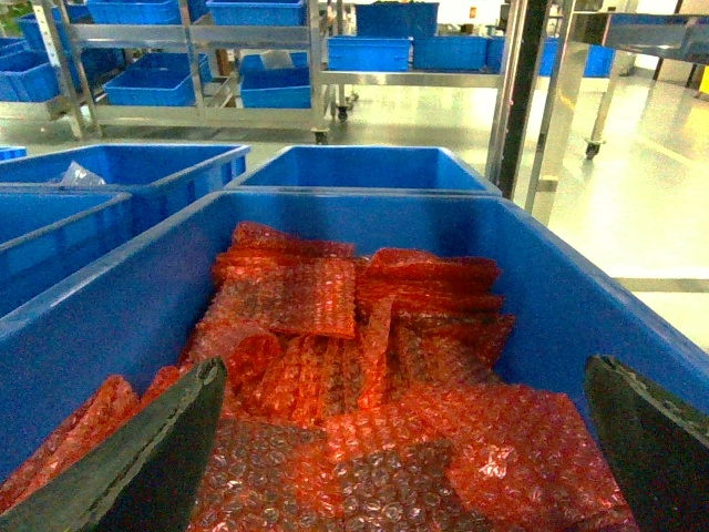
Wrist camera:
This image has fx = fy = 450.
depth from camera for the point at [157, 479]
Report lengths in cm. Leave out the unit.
7.3
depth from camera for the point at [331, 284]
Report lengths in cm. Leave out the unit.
43.2
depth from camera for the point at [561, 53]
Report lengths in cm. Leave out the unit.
70.7
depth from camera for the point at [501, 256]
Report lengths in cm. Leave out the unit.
48.5
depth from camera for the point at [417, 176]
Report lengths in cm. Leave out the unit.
97.4
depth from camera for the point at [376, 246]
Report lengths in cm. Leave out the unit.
55.5
